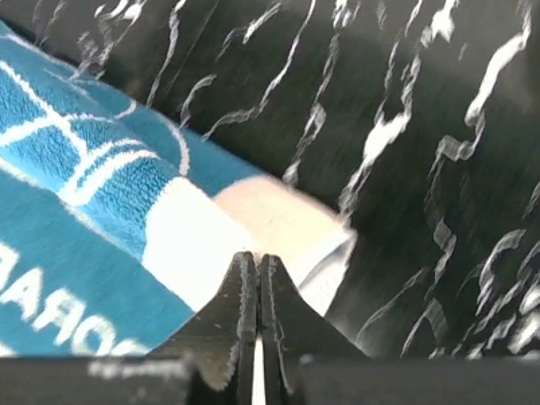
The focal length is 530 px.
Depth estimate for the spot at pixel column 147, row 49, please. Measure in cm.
32.4 centimeters

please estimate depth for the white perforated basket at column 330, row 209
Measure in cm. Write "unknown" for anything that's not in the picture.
unknown

